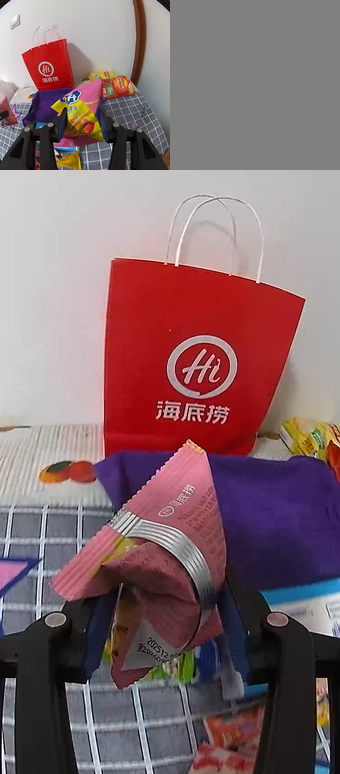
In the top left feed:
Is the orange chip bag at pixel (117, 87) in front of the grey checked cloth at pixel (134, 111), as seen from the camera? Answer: No
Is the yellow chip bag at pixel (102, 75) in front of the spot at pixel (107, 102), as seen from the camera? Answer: No
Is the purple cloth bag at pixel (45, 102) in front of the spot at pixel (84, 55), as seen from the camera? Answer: Yes
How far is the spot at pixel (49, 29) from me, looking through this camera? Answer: Somewhere near 34.1 cm.
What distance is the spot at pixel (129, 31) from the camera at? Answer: Its depth is about 38.0 cm.
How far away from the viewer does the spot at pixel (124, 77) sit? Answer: 39.8 cm from the camera.
